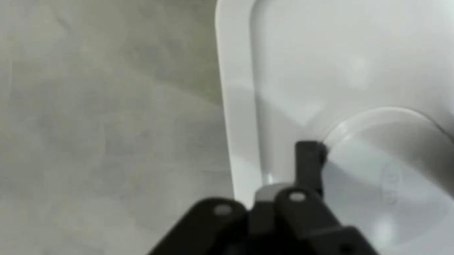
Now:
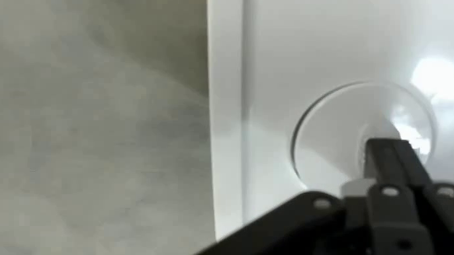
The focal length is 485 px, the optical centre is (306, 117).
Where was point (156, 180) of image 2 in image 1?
[221, 180]
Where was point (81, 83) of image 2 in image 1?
[152, 88]
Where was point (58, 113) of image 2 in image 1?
[130, 118]
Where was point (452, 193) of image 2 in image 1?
on the gripper
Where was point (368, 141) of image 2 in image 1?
moved
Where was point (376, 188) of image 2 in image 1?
on the gripper
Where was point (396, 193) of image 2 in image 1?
on the gripper
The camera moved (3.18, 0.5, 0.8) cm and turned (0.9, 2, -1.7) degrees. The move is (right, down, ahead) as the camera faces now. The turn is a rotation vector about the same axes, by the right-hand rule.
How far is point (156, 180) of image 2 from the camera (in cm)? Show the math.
In image 1: (221, 180)
Lens distortion: small
Without the rotation = (221, 180) rotated by (-0.9, -2, 1.7) degrees = (201, 185)
Shift in x = 201 - 156 = 45 px
Pixels from centre = 201 - 306 = -105 px
Depth = (focal length * move right - pixels from centre * move ahead) / shift = (485 * 3.18 - (-105) * 0.8) / 45 = (1542.3 - (-84)) / 45 = 1626.3 / 45 = 36.1 cm
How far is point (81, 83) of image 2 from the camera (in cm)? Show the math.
In image 1: (152, 88)
Lens distortion: small
Without the rotation = (152, 88) rotated by (-0.9, -2, 1.7) degrees = (134, 90)
Shift in x = 134 - 81 = 53 px
Pixels from centre = 134 - 306 = -172 px
Depth = (focal length * move right - pixels from centre * move ahead) / shift = (485 * 3.18 - (-172) * 0.8) / 53 = (1542.3 - (-137.6)) / 53 = 1679.9 / 53 = 31.7 cm
